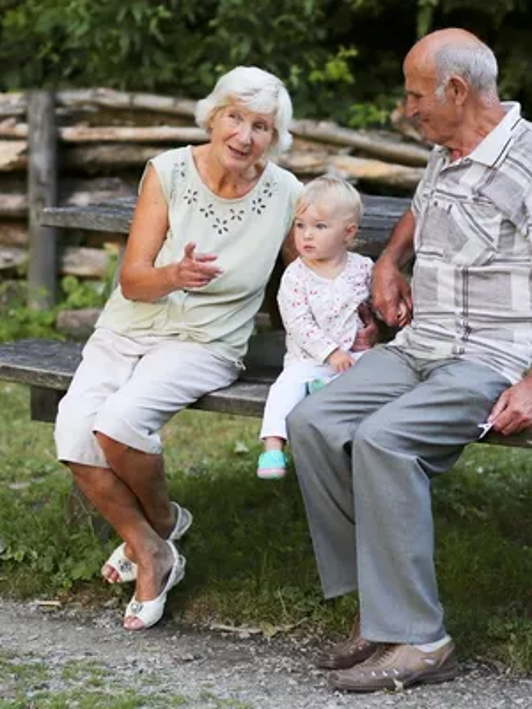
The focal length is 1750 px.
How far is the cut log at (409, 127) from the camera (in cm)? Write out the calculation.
Opposite edges: (398, 102), (428, 145)
Actual size ≈ 26.4 cm
Size in pixels = √((428 − 398)² + (145 − 102)²) = 52 px
Distance = focal length × actual size ÷ size in pixels = 1750 × 26.4 ÷ 52 = 888.5 cm
